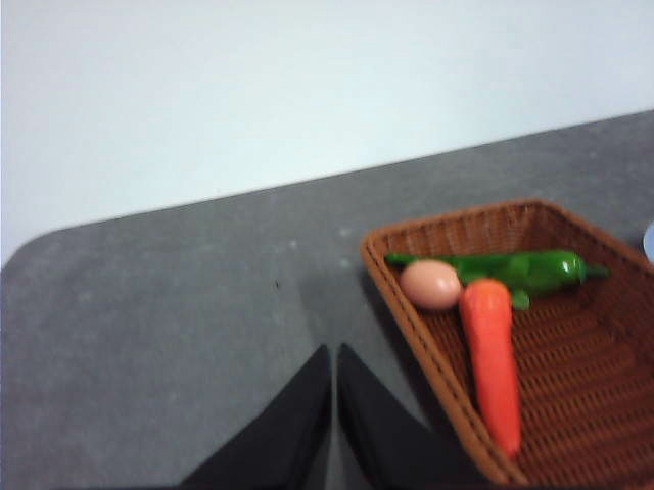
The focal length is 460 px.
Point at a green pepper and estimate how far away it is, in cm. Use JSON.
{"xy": [521, 270], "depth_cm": 40.0}
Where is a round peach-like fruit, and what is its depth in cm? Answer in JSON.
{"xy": [431, 284], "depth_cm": 40.0}
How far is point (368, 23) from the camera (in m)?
0.690
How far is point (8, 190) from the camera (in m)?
0.696
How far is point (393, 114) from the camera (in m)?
0.766
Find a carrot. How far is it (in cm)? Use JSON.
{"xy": [492, 357], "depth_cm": 32.1}
